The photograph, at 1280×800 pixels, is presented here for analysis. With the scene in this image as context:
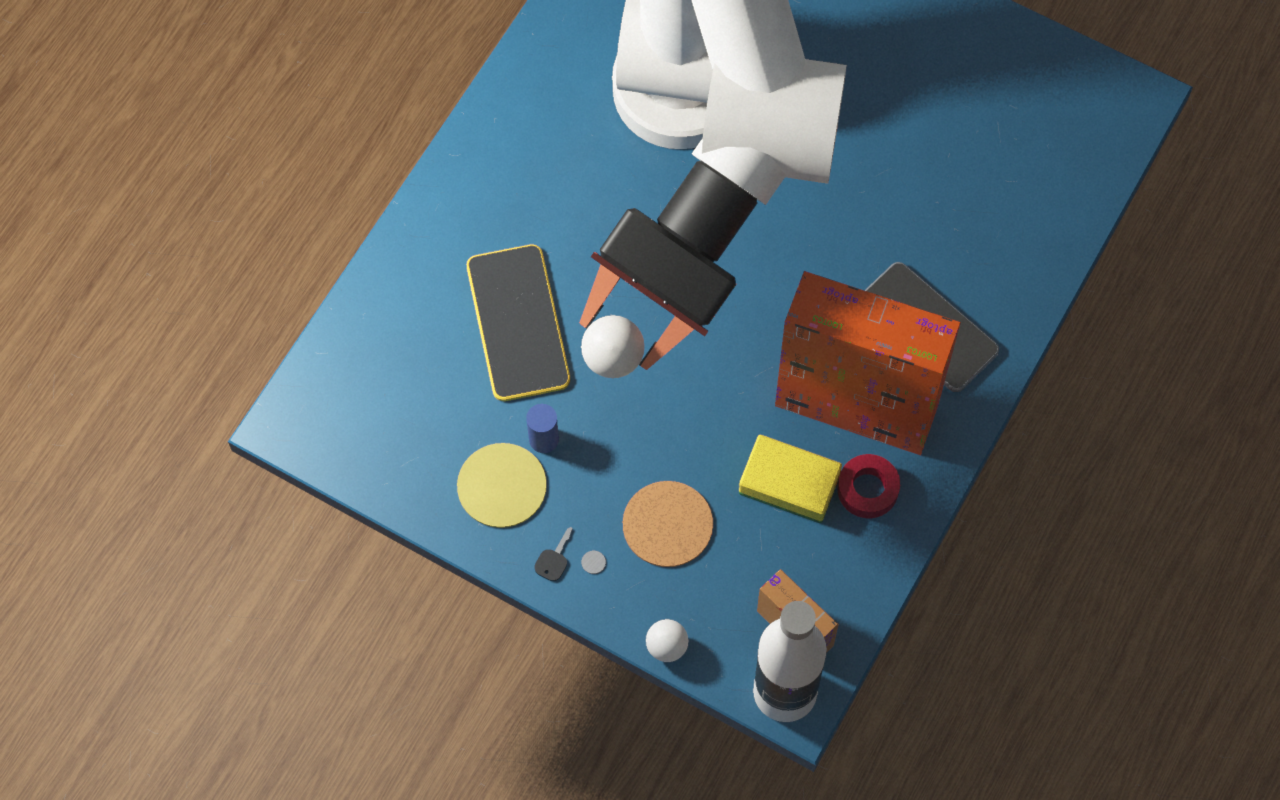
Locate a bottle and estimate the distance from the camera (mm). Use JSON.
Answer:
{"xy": [790, 664], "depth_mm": 2240}

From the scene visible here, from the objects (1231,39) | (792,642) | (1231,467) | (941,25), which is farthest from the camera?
(1231,39)

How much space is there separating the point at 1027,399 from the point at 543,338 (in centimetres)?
85.9

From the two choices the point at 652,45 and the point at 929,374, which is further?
the point at 652,45

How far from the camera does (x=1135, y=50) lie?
3348 mm

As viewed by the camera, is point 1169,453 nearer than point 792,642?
No

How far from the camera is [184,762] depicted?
9.814 feet

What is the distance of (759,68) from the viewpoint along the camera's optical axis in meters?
2.220

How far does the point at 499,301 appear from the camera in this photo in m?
2.543

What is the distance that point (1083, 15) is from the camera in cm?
336.8

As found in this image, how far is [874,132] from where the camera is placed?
8.603ft

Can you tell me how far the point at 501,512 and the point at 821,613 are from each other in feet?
1.093

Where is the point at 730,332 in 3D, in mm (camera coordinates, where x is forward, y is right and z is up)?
(2538, 90, 67)

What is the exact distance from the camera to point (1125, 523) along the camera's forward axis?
121.96 inches

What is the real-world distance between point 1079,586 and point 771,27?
3.606 feet

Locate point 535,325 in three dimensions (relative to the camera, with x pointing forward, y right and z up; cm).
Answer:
(253.3, -10.4, 7.4)

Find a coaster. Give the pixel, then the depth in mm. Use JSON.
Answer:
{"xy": [501, 485], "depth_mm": 2473}

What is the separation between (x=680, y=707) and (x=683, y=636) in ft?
2.117

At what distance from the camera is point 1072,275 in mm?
2559
